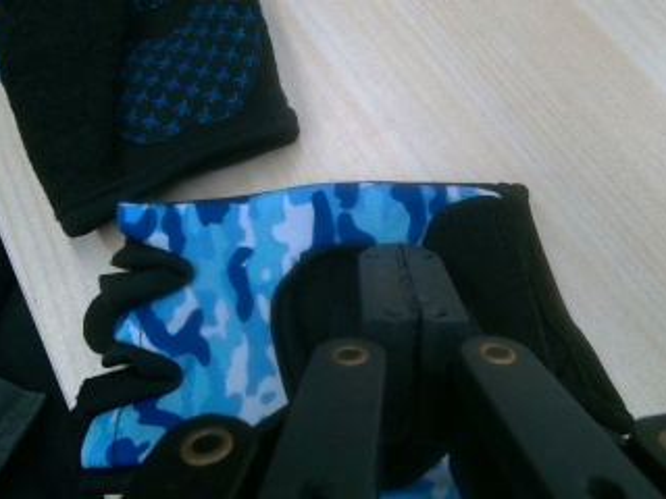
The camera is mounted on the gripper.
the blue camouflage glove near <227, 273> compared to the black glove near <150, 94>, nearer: The blue camouflage glove
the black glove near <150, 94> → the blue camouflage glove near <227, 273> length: 6 cm
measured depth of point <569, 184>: 13 cm
